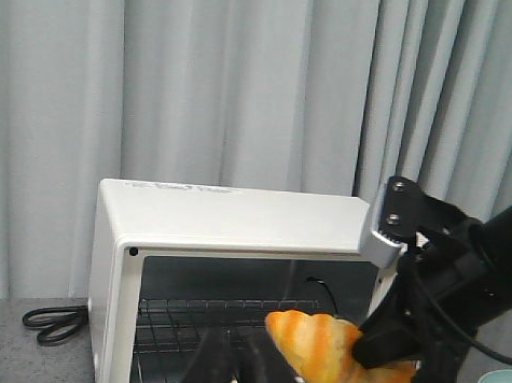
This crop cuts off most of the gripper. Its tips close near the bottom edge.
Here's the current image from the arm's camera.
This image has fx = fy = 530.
Which way is the golden-yellow bread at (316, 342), left or right of the gripper jaws?
right
From the tips of the fingers, how far forward along the approach axis is the golden-yellow bread?
approx. 262 mm
